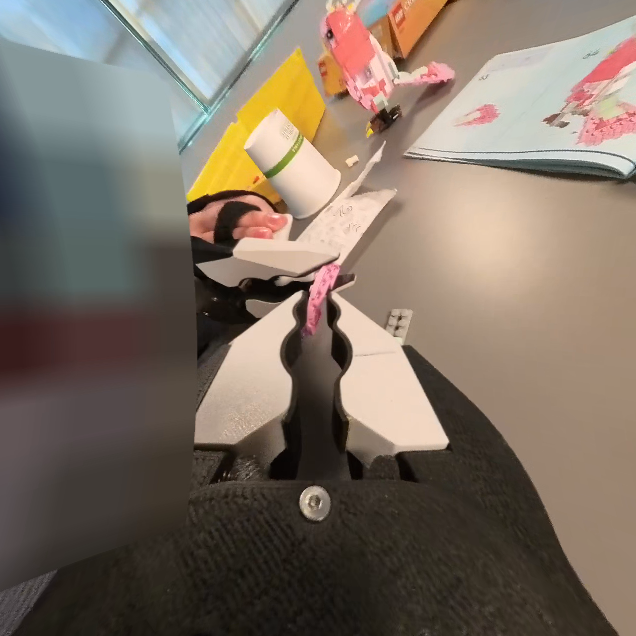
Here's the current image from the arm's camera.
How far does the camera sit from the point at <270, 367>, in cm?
around 8.6 cm
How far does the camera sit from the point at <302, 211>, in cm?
around 38.0 cm
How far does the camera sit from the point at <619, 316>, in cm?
around 12.7 cm
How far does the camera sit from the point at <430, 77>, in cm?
around 30.9 cm
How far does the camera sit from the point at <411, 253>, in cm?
around 22.7 cm
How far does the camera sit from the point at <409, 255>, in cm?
around 22.8 cm
